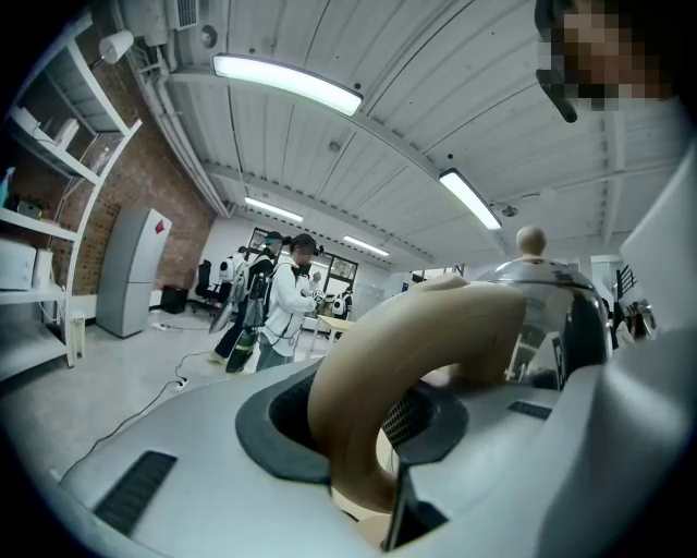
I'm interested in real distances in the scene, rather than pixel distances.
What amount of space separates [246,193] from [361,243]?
291.7cm

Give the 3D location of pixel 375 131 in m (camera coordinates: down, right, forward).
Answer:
(-1.366, 0.248, 1.213)

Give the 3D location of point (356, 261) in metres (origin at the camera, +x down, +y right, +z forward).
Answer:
(-0.550, 0.261, 5.167)

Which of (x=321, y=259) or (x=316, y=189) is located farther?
(x=321, y=259)

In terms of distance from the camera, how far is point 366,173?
6.800 feet

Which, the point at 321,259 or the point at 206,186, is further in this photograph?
the point at 321,259

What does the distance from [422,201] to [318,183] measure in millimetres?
1713

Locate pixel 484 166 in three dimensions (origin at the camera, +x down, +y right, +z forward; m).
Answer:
(-1.248, 1.507, 1.299)

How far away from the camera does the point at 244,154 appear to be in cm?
197.8

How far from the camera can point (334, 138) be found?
1591 millimetres

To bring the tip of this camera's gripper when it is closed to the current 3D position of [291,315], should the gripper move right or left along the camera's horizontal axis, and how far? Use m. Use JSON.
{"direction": "left", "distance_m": 0.400}

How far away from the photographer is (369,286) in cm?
524.3

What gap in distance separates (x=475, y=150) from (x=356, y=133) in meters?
1.279

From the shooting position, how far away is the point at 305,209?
11.630 feet

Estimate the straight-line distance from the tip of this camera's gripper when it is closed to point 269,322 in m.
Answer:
1.107

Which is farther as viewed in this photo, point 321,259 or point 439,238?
point 321,259

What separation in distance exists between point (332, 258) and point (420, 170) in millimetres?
3727

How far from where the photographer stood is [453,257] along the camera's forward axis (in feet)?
12.894

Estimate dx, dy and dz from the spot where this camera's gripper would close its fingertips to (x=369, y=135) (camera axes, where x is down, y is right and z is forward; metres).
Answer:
(-1.365, 0.188, 1.113)

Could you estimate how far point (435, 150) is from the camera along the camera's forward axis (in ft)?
4.552

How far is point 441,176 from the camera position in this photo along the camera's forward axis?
136.6 cm

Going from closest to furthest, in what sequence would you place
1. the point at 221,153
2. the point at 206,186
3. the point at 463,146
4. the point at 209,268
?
the point at 463,146, the point at 221,153, the point at 206,186, the point at 209,268

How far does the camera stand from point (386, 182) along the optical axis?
7.033 feet

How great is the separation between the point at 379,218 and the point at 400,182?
1.136 m

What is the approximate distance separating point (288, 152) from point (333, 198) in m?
1.178

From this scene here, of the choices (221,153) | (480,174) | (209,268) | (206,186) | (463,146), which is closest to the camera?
(463,146)

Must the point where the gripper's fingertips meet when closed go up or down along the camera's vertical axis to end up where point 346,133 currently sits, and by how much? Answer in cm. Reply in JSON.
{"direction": "up", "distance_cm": 167.2}
